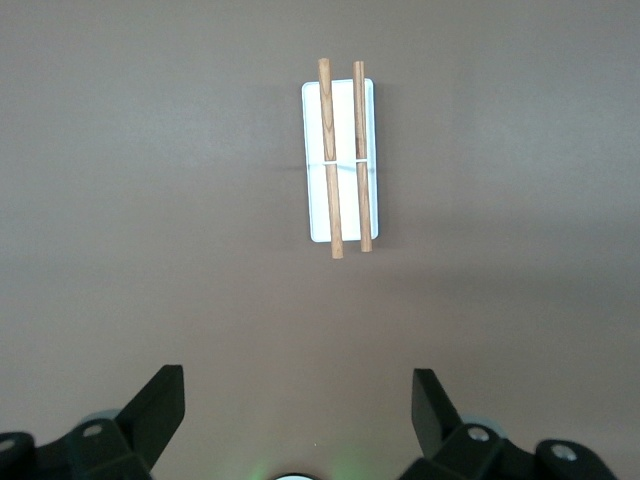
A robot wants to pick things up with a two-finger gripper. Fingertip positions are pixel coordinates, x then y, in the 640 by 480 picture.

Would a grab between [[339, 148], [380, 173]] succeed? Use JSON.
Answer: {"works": false, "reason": "blocked"}

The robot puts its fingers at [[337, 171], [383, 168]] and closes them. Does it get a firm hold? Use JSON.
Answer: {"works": false, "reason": "blocked"}

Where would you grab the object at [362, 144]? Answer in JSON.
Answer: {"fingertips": [[349, 161], [371, 163]]}

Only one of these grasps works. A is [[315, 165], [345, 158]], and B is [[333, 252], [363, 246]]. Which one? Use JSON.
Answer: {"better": "A", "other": "off_balance"}

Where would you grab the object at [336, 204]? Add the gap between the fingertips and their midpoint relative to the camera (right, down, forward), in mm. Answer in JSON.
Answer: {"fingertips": [[316, 164], [344, 162]], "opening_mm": 37, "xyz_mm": [9, -104, 500]}

